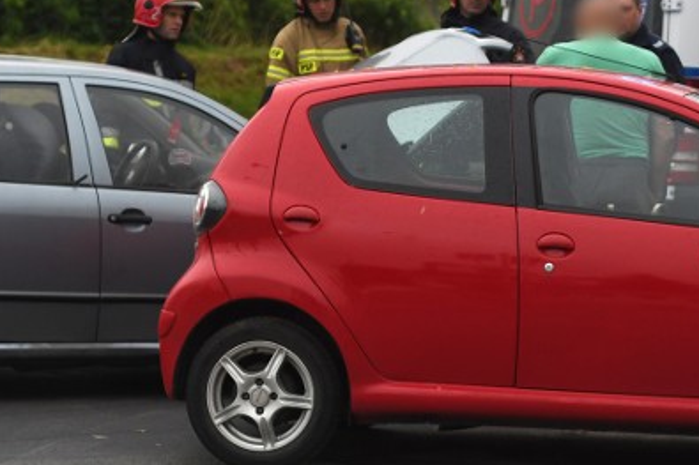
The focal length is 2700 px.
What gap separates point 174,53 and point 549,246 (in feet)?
15.4

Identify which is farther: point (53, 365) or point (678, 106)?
point (53, 365)

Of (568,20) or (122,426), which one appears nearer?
(122,426)

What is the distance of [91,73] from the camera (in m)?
12.3

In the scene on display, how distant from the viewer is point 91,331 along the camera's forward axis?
1204 centimetres

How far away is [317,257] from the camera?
10.0 meters

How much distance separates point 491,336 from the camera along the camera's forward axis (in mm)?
9939

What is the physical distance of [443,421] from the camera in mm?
10111

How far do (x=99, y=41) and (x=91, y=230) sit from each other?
21273 mm

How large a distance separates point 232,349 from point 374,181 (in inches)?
32.1

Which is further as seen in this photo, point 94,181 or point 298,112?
point 94,181

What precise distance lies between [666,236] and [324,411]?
1.43 meters

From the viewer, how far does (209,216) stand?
33.4 feet

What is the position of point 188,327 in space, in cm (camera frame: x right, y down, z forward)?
(-60, 36, 1012)

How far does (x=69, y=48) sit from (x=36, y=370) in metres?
19.0

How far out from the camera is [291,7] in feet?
115

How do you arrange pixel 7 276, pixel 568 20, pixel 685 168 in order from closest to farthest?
pixel 685 168
pixel 7 276
pixel 568 20

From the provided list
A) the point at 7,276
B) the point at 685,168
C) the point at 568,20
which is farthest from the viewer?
the point at 568,20

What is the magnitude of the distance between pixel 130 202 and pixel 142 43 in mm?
2123

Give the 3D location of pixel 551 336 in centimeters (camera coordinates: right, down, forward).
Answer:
(74, 38, 990)

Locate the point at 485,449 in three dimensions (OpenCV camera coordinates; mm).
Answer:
(550, 880, 10907)

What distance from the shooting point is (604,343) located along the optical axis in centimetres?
986

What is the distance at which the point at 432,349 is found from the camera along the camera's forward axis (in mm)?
9996
